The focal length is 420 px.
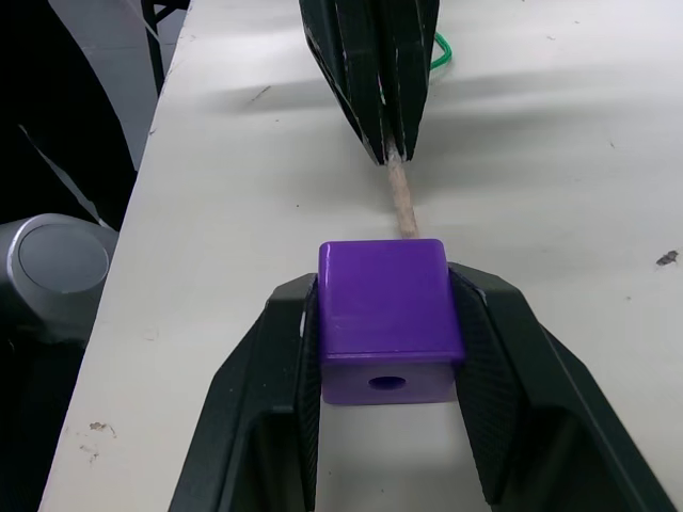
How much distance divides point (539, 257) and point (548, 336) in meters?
0.054

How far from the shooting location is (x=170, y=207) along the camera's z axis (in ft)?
0.440

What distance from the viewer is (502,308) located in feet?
0.234

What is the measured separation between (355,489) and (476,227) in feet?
0.242

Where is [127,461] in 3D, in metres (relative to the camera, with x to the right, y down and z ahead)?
(-0.049, 0.047, 0.093)

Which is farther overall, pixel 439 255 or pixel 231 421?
pixel 439 255

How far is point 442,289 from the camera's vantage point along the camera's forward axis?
0.085m

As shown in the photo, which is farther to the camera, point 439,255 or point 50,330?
point 50,330

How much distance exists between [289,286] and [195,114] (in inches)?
4.11

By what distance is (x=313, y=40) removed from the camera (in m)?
0.103

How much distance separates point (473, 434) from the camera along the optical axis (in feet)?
0.253

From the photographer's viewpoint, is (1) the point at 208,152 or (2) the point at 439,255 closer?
(2) the point at 439,255

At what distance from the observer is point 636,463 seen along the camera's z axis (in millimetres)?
55

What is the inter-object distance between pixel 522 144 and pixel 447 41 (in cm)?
6.5

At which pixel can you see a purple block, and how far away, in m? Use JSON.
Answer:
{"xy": [391, 316], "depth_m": 0.082}

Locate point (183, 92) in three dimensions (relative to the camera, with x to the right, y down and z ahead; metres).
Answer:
(-0.065, -0.064, 0.168)

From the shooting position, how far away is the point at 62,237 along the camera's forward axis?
293 mm

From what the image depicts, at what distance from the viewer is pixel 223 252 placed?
12.3 centimetres
